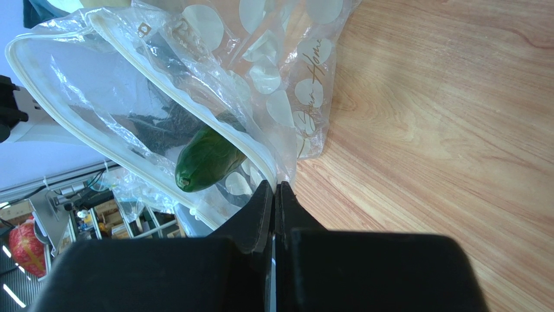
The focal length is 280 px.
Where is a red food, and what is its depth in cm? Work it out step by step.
Pixel: (26, 246)
Edges: (18, 226), (37, 276)
Span in the image = sqrt((37 - 18)^2 + (276 - 226)^2) = 53 px
Physical span: about 77.8 cm
Depth = focal length * physical span / span in the image = 280 * 77.8 / 53 = 411.0 cm
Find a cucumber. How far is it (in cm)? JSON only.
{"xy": [210, 158], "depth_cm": 16.3}
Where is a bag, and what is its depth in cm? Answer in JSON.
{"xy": [260, 51], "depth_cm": 22.4}
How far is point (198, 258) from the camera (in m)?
0.033
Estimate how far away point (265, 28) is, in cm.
22.4
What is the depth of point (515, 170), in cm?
17.1
